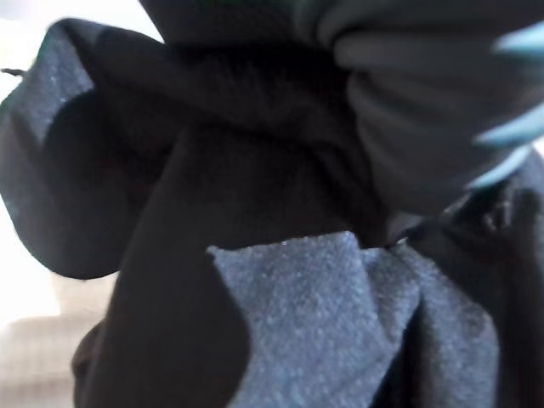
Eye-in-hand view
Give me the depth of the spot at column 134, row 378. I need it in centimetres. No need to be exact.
Approx. 7 cm
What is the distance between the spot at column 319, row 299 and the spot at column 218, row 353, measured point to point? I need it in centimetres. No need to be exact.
Approx. 3 cm
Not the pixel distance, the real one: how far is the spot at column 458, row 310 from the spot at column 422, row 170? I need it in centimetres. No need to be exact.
Approx. 4 cm
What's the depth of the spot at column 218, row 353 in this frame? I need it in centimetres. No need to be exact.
Approx. 6 cm
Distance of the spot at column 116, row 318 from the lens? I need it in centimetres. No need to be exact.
Approx. 7 cm
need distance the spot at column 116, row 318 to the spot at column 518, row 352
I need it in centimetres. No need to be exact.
Approx. 10 cm
